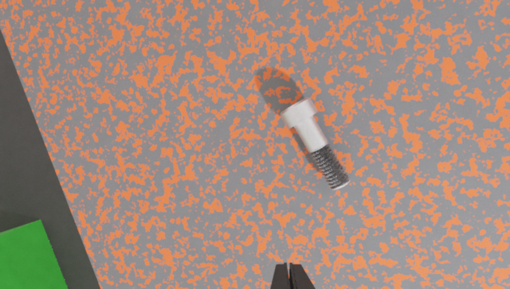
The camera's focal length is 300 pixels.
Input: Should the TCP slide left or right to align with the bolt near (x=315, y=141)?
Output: Right
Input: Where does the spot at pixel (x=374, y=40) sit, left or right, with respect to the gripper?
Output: Right
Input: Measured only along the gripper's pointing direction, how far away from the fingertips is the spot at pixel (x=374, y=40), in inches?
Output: About 5.5 inches
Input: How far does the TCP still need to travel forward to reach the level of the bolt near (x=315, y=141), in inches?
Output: About 4.6 inches
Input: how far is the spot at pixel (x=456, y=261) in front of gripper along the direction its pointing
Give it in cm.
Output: About 10.0 centimeters
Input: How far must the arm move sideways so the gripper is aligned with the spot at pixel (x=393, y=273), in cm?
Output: 9.5 centimeters to the right
